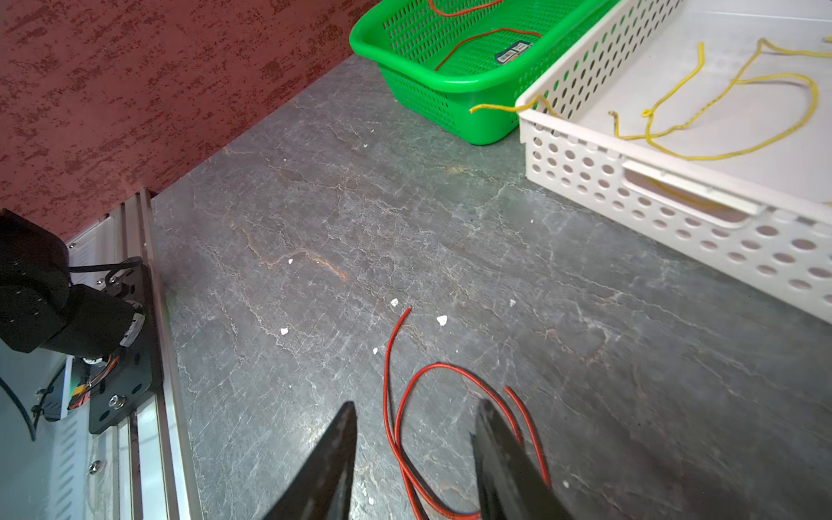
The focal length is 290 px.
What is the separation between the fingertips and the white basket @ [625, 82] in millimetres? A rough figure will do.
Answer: 402mm
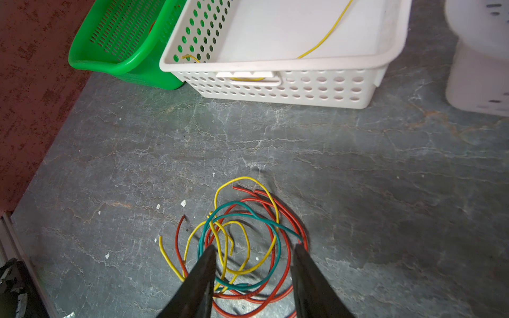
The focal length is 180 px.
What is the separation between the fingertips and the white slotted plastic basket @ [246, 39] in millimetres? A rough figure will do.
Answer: 307mm
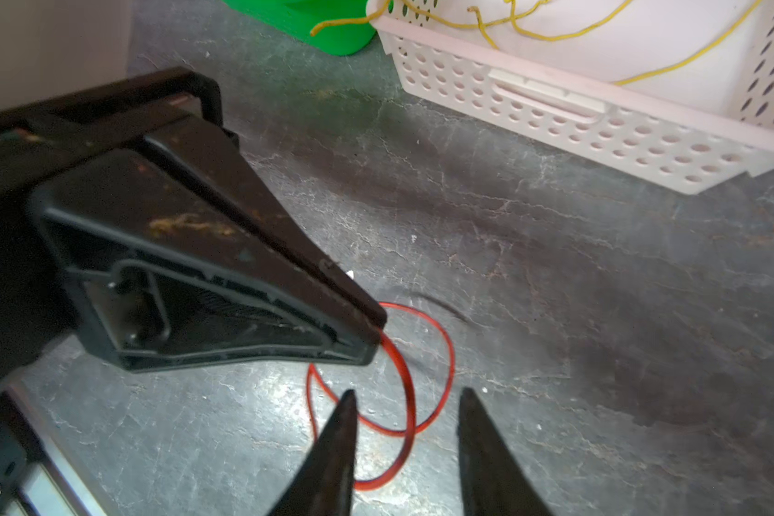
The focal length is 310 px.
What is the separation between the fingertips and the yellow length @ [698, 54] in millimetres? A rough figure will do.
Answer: 320mm
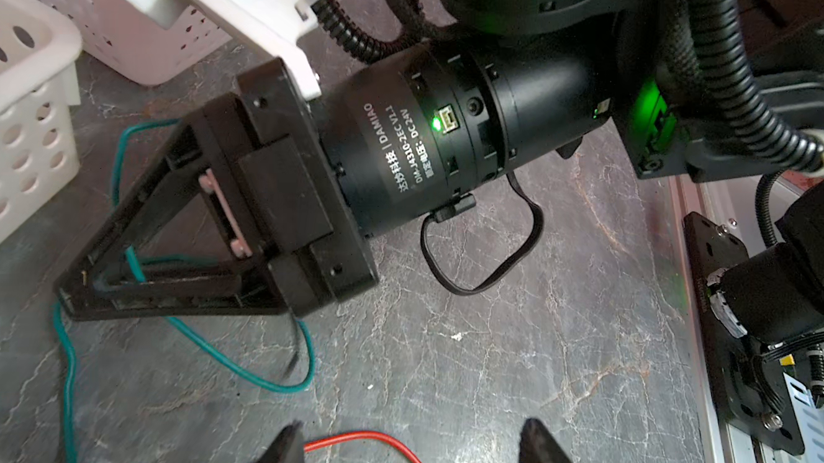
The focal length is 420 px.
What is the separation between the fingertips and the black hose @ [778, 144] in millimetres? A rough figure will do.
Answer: 115mm
